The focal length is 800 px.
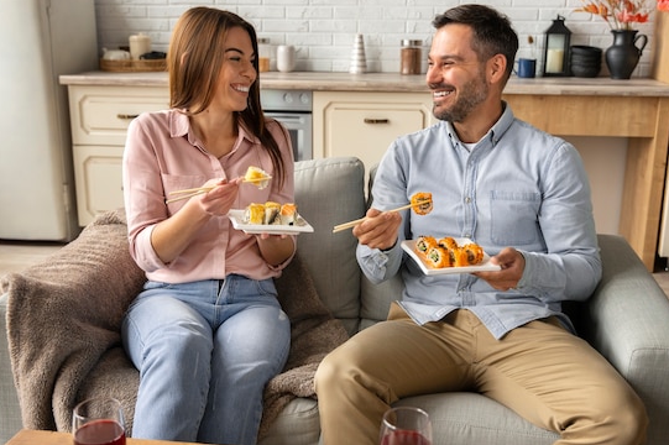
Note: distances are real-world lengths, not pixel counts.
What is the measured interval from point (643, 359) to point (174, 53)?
1.27 meters

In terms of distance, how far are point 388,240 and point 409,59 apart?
7.75ft

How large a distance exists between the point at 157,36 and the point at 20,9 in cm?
80

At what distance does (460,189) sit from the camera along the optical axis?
77.1 inches

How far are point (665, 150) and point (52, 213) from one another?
9.60ft

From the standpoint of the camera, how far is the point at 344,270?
2149mm

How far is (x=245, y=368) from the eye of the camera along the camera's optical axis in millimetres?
1705

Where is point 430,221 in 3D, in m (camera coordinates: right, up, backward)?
(0.24, 0.00, -1.98)

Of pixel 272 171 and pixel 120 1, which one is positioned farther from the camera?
pixel 120 1

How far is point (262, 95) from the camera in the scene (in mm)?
3742

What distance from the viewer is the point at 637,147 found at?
3824mm

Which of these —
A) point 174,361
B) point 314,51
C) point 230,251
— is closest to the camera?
point 174,361

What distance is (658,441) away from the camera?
166 cm

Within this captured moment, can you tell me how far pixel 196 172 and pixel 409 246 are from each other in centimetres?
55

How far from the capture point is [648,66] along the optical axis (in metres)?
3.97

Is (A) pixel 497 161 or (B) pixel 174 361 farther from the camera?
(A) pixel 497 161

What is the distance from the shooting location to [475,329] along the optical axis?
1827 mm

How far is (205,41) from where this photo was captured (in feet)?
6.22

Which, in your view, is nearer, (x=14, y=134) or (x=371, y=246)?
(x=371, y=246)

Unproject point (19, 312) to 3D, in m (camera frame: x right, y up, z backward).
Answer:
(-0.67, -0.19, -1.69)

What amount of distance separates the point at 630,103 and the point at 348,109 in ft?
4.08

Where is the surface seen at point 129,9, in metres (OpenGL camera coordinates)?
(-1.10, 1.15, -4.30)

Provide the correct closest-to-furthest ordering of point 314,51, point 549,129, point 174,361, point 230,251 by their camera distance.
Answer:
point 174,361
point 230,251
point 549,129
point 314,51
